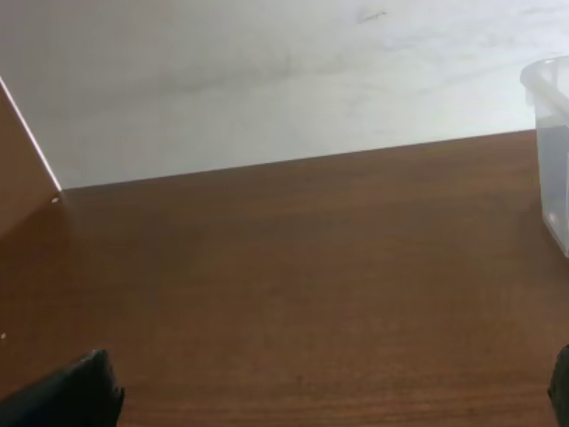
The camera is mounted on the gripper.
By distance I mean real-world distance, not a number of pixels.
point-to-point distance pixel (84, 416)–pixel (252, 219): 44.0 cm
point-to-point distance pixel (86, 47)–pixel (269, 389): 53.4 cm
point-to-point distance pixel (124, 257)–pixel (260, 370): 25.8 cm
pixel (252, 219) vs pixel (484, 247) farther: pixel (252, 219)
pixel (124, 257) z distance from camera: 52.4 cm
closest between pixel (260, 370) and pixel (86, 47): pixel (260, 370)
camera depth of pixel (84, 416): 8.8 cm
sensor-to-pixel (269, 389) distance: 31.2 cm
